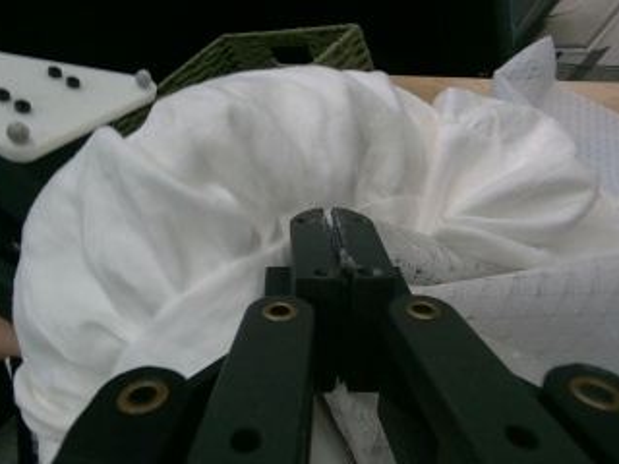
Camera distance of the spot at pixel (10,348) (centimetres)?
18.0cm
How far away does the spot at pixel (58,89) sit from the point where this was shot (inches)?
5.3in
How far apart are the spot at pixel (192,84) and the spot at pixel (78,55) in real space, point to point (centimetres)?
54.5cm
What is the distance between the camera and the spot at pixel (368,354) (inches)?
3.2in
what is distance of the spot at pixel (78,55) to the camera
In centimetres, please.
91.9cm
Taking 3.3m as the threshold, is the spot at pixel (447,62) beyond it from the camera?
no
